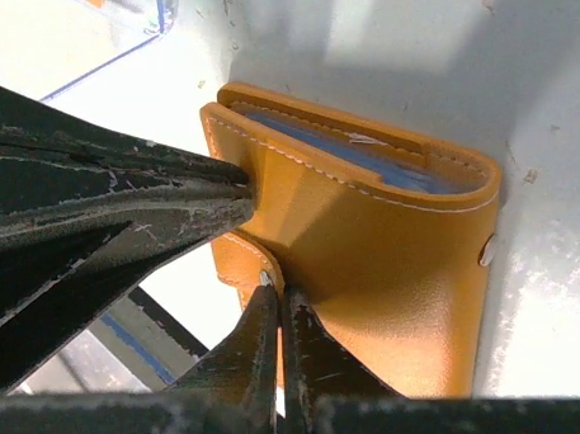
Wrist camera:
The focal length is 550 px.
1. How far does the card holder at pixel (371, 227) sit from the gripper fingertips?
roughly 4.4 cm
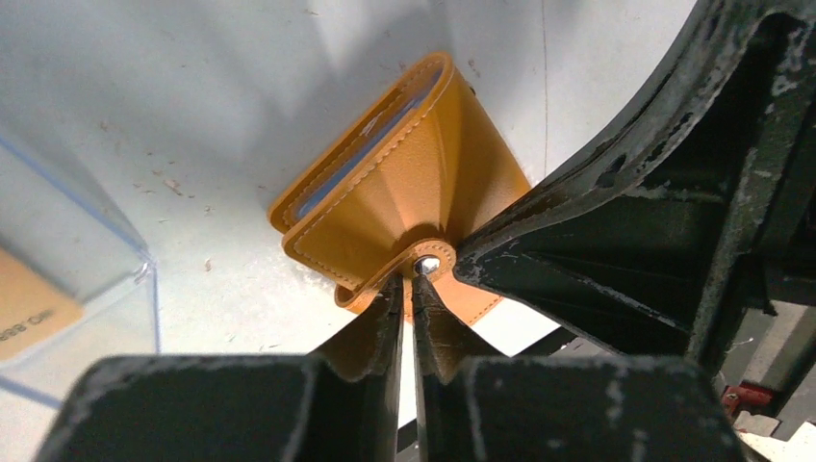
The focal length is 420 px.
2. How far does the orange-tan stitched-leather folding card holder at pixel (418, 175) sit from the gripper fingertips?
roughly 4.1 cm
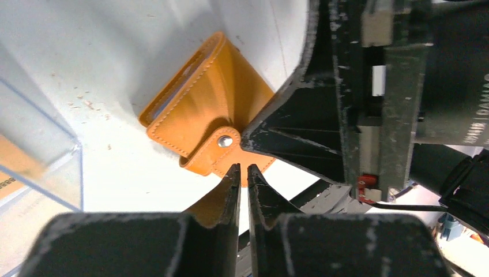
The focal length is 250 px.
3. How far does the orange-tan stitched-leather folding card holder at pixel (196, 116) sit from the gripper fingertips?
roughly 4.5 cm
